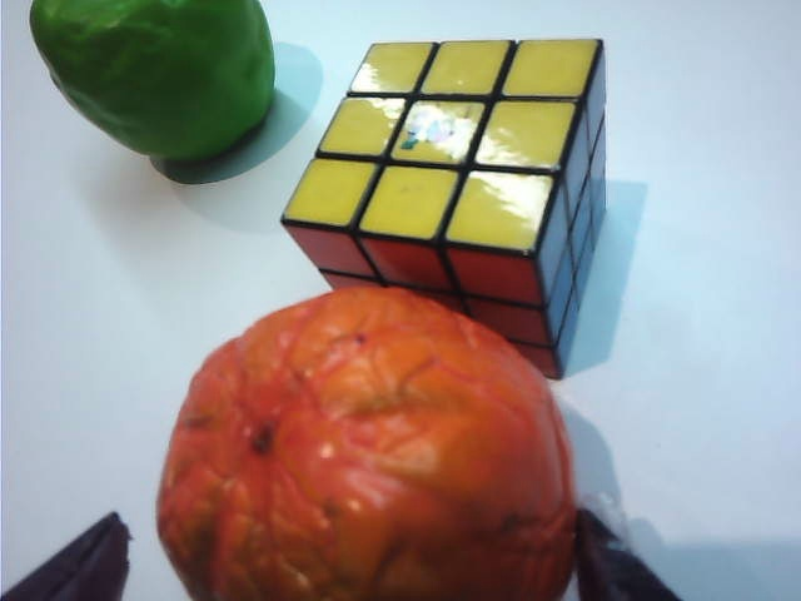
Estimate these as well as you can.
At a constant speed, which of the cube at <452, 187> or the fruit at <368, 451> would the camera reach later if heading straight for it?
the cube

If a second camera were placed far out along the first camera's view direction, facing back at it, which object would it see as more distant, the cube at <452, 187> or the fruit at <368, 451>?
the fruit

